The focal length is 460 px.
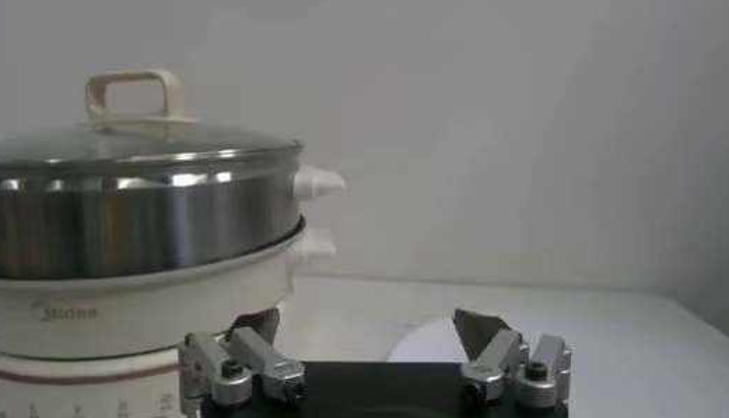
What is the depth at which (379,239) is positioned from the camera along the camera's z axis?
687 millimetres

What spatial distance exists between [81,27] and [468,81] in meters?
0.58

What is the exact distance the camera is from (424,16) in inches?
24.29

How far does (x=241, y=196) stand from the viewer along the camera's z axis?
1.046 ft

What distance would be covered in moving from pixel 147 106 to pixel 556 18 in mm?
592

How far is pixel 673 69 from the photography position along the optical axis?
593 millimetres

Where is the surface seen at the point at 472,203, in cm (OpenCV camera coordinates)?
(15.3, -0.8, 66.1)

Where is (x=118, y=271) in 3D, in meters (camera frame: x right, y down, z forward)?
(-0.154, 0.039, 0.278)

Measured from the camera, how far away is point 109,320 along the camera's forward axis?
288 mm

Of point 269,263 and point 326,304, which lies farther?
point 326,304

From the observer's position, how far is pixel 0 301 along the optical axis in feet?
0.91

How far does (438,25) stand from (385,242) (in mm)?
311

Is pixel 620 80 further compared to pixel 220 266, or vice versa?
pixel 620 80

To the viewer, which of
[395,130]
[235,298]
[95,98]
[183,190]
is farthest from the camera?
[395,130]

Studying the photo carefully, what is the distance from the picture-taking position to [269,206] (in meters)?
0.34

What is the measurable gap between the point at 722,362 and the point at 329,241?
426 millimetres

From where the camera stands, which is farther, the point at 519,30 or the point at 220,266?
the point at 519,30

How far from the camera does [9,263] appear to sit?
0.27m

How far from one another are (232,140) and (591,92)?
48.8 cm

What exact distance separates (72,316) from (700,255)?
2.417ft

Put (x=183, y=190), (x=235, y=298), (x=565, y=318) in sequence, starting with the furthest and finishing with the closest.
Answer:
(x=565, y=318)
(x=235, y=298)
(x=183, y=190)

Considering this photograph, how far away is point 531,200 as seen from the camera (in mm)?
651

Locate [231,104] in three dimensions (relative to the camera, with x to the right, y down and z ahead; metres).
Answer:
(-0.198, -0.155, 0.671)
